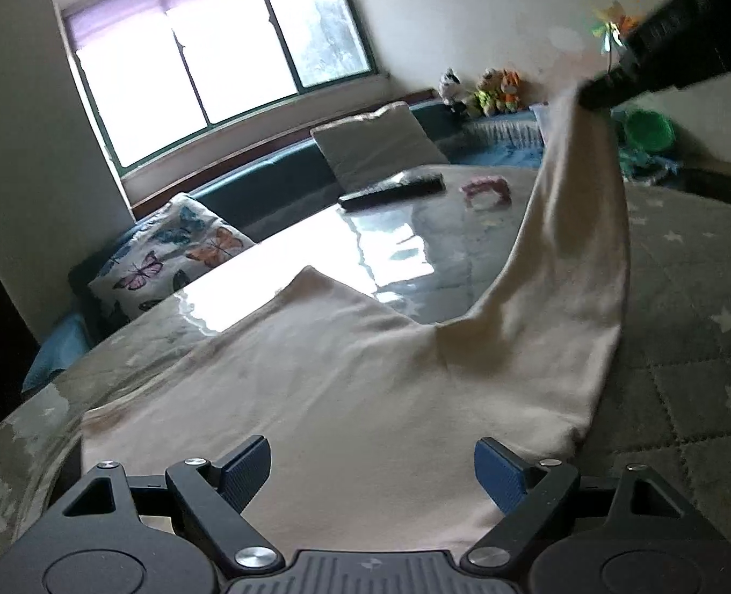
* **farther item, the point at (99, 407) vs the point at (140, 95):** the point at (140, 95)
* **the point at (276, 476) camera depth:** 19 centimetres
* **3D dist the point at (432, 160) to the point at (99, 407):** 199 centimetres
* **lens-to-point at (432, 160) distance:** 201 centimetres
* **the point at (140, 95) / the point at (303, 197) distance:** 146 centimetres
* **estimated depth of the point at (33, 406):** 41 centimetres
